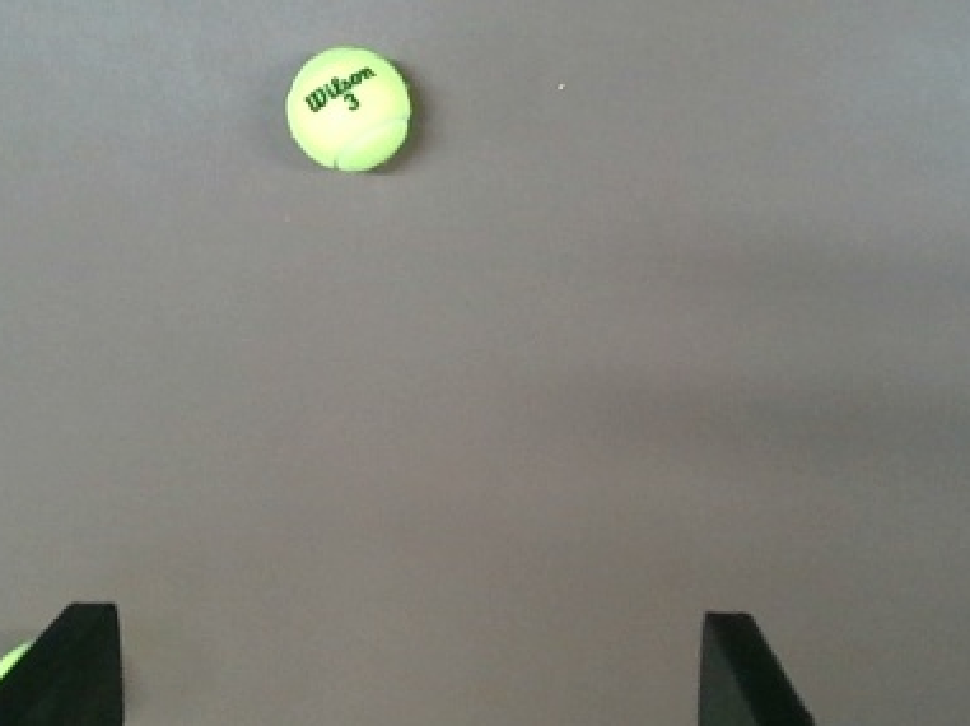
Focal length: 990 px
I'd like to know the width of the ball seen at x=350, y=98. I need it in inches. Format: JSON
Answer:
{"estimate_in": 3}
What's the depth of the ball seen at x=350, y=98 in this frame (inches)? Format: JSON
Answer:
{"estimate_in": 21}
